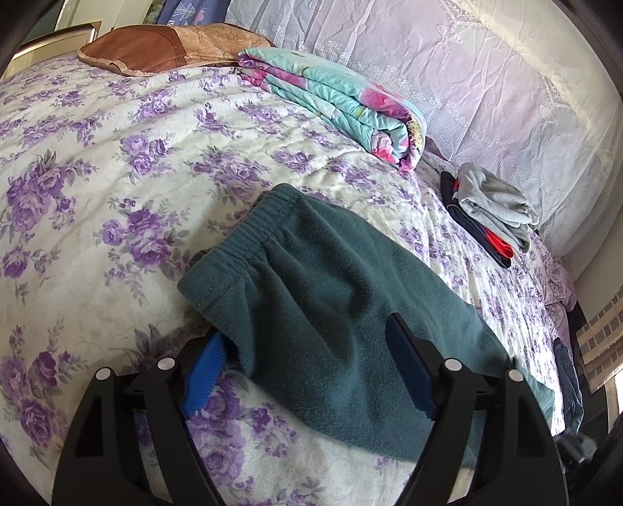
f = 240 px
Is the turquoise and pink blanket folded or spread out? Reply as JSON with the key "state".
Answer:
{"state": "folded"}
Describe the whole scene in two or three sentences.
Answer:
A gripper with two black jaws reaches towards a dark green garment lying on a bed. The bed has a white sheet printed with purple flowers, and other fabric items rest further back. A large pale lilac and white fabric surface rises behind them.
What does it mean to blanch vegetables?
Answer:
Boil briefly, then chill in ice water
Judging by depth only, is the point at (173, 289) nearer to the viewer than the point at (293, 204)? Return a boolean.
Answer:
true
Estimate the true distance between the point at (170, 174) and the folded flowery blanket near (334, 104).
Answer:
about 36.6 centimetres
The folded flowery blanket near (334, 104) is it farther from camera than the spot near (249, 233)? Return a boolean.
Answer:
true
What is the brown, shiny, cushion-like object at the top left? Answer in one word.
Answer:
Pillow
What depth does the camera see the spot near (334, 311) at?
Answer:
about 11.3 centimetres
